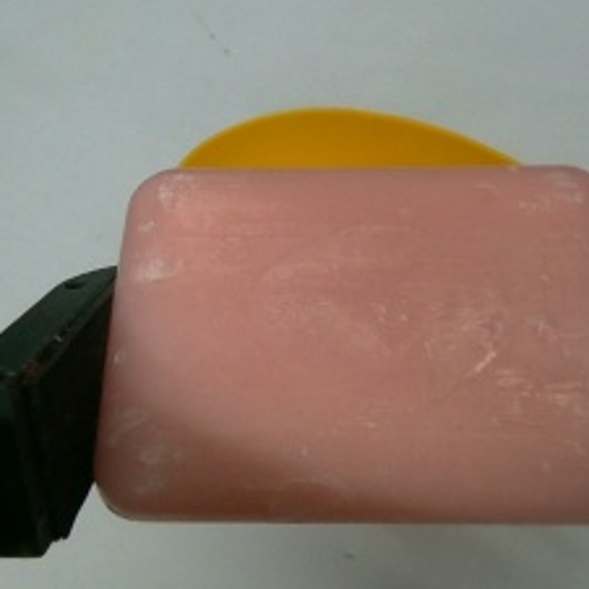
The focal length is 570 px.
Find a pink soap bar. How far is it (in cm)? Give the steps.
Position in the image: (381, 366)
Opposite edges: (383, 170), (383, 519)
Apparent size = 519 - 170 = 349 px
Real size ≈ 4.7 cm
Distance = focal length · real size / apparent size = 570 · 4.7 / 349 = 7.7 cm
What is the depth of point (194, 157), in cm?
17.4
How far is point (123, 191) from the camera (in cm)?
24.7
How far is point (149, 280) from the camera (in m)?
0.078
